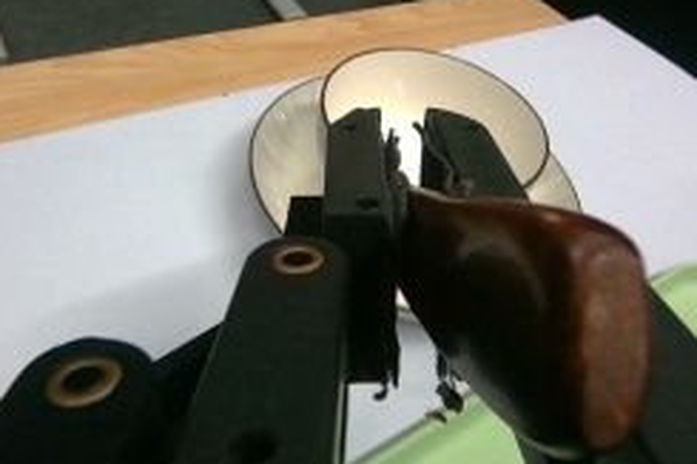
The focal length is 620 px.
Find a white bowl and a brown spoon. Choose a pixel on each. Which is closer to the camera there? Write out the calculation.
White bowl: at (399, 81), depth: about 34.4 cm
Brown spoon: at (547, 331), depth: about 5.5 cm
Depths: 5.5 < 34.4
Closer to the camera: brown spoon
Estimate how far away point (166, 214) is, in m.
0.315
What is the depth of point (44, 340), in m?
0.253
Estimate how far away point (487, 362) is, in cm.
6.4
